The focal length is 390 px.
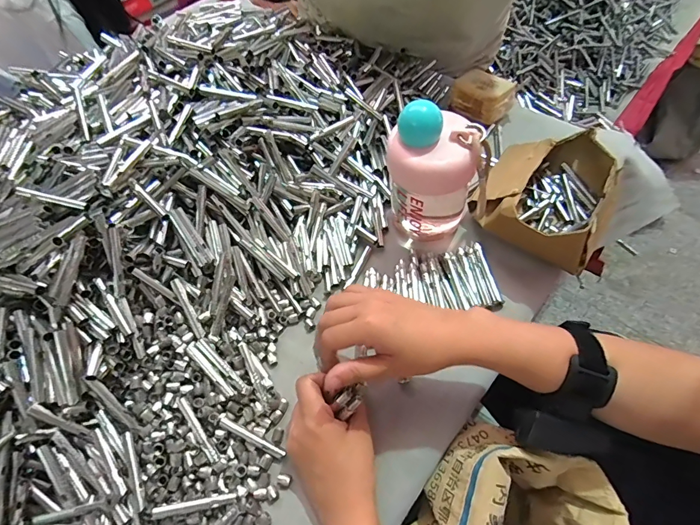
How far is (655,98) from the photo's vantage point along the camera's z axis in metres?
0.912

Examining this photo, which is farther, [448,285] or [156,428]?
[448,285]

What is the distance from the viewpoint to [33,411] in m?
0.337

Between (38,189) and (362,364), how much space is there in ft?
1.185

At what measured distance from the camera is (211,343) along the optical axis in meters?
0.393

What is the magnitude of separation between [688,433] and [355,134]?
1.552ft

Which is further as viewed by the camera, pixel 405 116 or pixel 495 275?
pixel 495 275

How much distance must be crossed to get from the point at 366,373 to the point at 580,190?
1.250 feet

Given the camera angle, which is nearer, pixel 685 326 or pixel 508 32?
pixel 508 32

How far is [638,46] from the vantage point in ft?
3.293

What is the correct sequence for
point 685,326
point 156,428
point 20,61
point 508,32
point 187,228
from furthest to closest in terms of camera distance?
point 20,61 → point 685,326 → point 508,32 → point 187,228 → point 156,428

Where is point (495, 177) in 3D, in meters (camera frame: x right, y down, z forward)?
(0.175, -0.103, 0.467)

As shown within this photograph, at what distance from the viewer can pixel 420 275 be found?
1.424 feet

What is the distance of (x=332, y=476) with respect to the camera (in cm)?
30.5

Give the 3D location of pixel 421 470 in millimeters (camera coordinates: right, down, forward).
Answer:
(64, 188, 346)

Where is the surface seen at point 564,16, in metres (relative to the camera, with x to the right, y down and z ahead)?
(0.500, -0.573, 0.907)

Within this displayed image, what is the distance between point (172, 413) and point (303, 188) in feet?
0.939

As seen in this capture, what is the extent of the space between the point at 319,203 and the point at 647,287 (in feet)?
3.785

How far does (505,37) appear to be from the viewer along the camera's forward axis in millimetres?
882

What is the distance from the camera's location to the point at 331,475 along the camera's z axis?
30.6cm

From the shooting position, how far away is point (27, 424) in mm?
338

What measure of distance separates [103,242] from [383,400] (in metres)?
0.307

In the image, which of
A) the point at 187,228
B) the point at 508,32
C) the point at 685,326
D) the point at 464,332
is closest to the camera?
the point at 464,332
